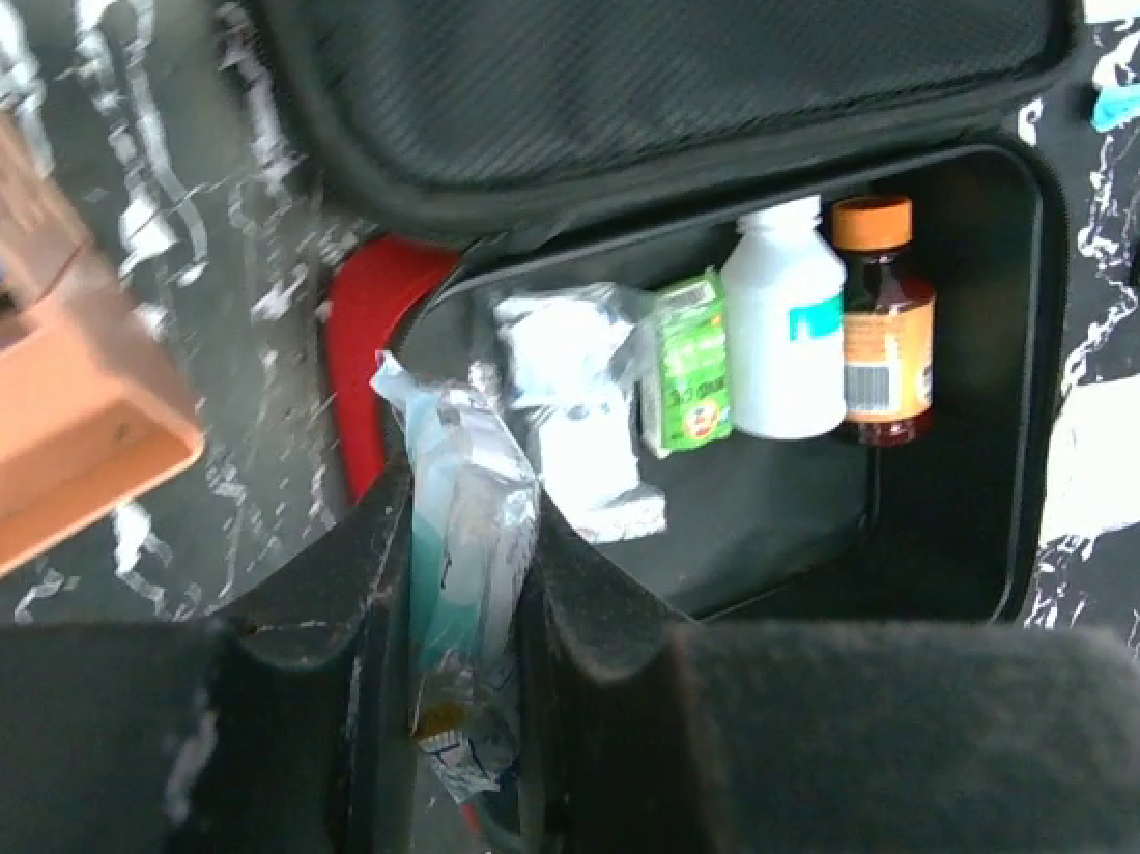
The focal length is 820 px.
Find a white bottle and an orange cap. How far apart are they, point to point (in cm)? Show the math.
White bottle: pixel (784, 274), depth ≈ 29.9 cm
Orange cap: pixel (867, 222), depth ≈ 31.5 cm
Gap across the image ≈ 4.5 cm
Depth gap = 31.5 - 29.9 = 1.6 cm
Straight-line distance = √(gap across the image² + depth gap²) = √(4.5² + 1.6²) = 4.8 cm
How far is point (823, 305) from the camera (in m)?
0.301
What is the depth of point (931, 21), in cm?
23.9
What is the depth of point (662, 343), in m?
0.307
